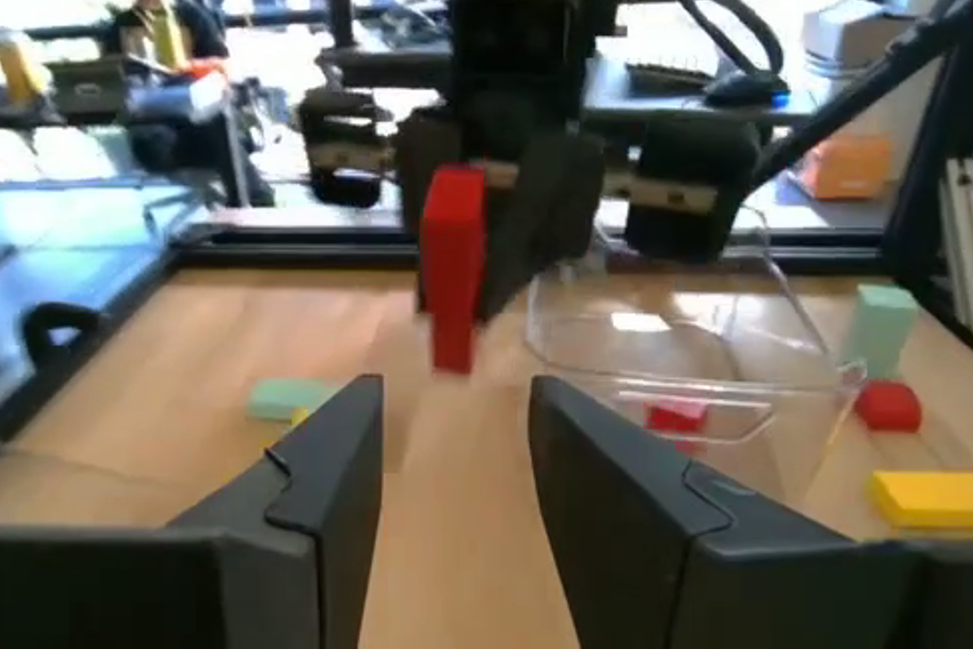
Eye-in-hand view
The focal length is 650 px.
<question>dist the red block at pixel (452, 230) to the yellow block at pixel (928, 500)? Report lengths in centimetres. Use a full sentence.</question>
<answer>The red block at pixel (452, 230) and the yellow block at pixel (928, 500) are 35.5 cm apart.</answer>
<question>the red block at pixel (452, 230), width
Report lengths in centimetres. Use a full sentence.</question>
<answer>The real width of the red block at pixel (452, 230) is roughly 2.1 cm.</answer>
<question>The red block at pixel (452, 230) — real length? Report lengths in centimetres. Use a full sentence.</question>
<answer>The true length of the red block at pixel (452, 230), not its pixel size, is 7.3 cm.</answer>
<question>Which one is more in the foreground, the yellow block at pixel (928, 500) or the red block at pixel (452, 230)? Use a full sentence.</question>
<answer>Of the yellow block at pixel (928, 500) and the red block at pixel (452, 230), the one in front from the camera's view is the red block.</answer>
